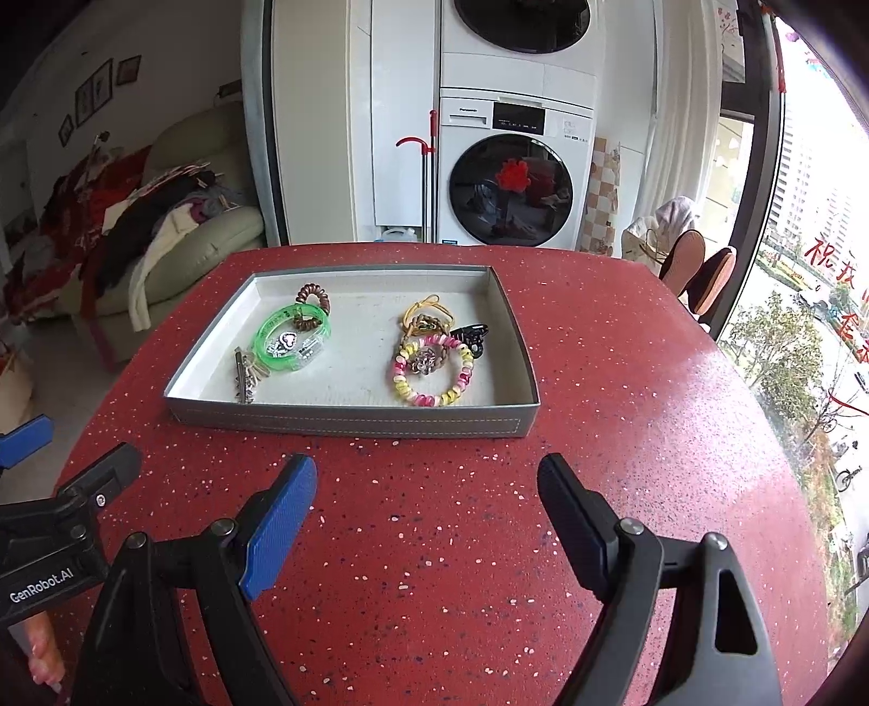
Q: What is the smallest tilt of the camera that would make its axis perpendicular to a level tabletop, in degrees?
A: about 50°
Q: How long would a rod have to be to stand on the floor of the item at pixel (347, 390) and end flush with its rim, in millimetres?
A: about 32 mm
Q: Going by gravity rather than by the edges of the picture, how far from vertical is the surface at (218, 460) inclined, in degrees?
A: about 90°
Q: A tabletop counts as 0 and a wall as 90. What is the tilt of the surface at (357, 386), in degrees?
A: about 1°
